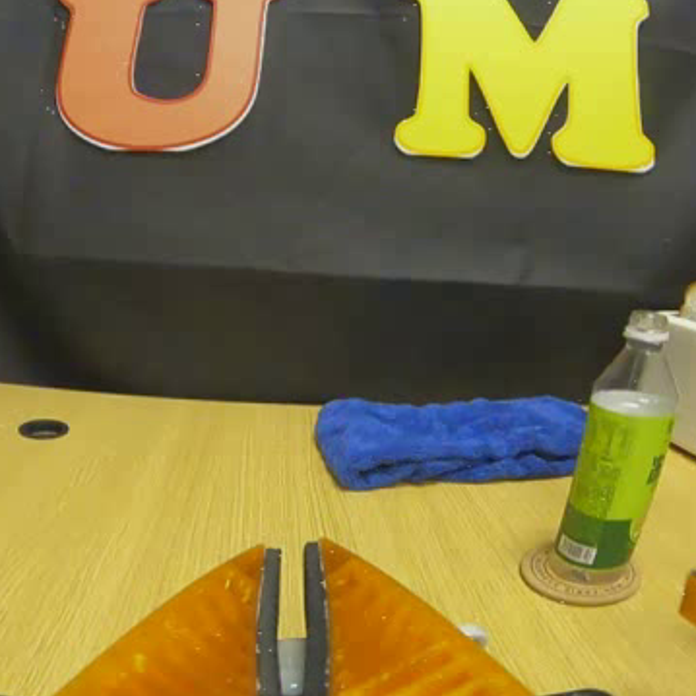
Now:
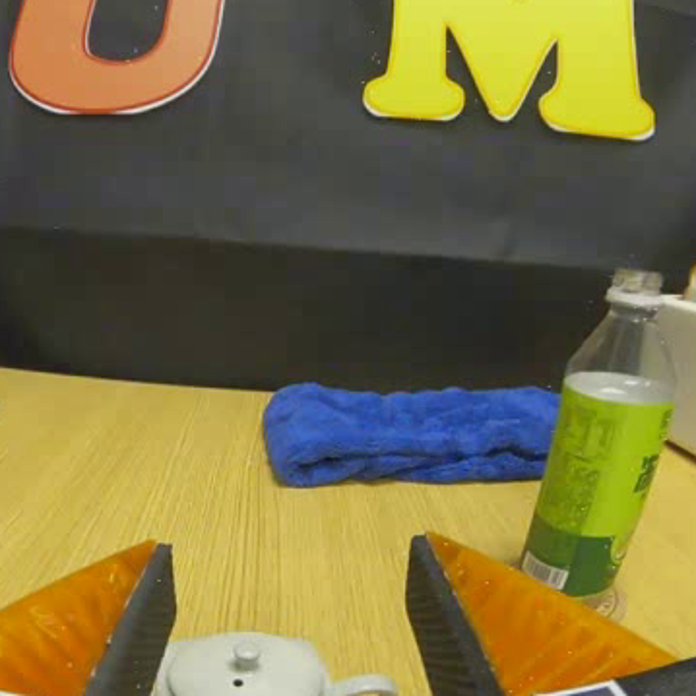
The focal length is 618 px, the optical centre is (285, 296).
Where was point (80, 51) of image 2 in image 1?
[127, 89]
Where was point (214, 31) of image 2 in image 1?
[255, 72]
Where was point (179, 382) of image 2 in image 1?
[228, 398]
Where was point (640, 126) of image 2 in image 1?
[642, 160]
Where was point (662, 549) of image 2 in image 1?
[668, 532]
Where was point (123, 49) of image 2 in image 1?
[168, 88]
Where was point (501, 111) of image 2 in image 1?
[518, 148]
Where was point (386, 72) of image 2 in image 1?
[415, 113]
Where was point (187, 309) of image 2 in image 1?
[236, 332]
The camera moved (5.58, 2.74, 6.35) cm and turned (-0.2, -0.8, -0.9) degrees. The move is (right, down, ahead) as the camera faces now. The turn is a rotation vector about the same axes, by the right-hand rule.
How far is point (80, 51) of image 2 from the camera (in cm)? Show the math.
In image 1: (127, 89)
Lens distortion: too large to triangulate
Depth ≈ 62.7 cm
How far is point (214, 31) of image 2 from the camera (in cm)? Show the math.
In image 1: (255, 72)
Lens distortion: too large to triangulate
Depth ≈ 61.6 cm
